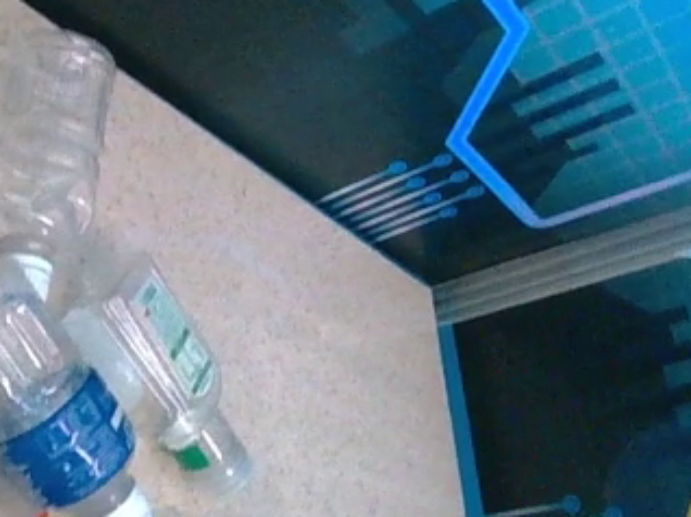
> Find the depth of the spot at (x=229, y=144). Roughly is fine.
Approximately 0.76 meters
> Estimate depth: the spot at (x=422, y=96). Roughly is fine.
Approximately 0.73 meters
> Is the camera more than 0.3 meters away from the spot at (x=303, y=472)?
Yes
